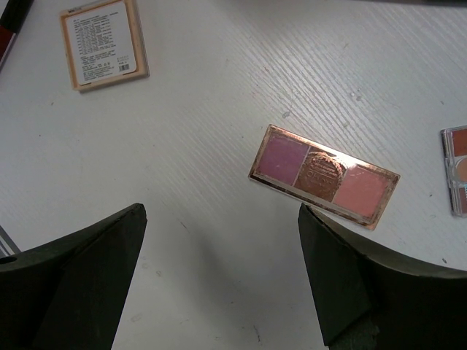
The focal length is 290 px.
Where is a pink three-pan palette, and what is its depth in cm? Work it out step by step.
Position in the image: (351, 187)
Endpoints: (259, 148), (387, 203)
Apparent span = sqrt((387 - 259)^2 + (203 - 148)^2) = 139 px
Actual span: about 10.7 cm
Depth = focal length * actual span / apparent span = 290 * 10.7 / 139 = 22.3 cm
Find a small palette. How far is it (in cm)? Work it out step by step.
Position in the image: (454, 136)
Endpoints: (454, 127), (454, 214)
Apparent span = 214 - 127 = 87 px
Actual span: about 6.4 cm
Depth = focal length * actual span / apparent span = 290 * 6.4 / 87 = 21.3 cm
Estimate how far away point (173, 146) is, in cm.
25.0
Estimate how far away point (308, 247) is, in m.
0.134
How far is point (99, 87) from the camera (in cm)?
25.9
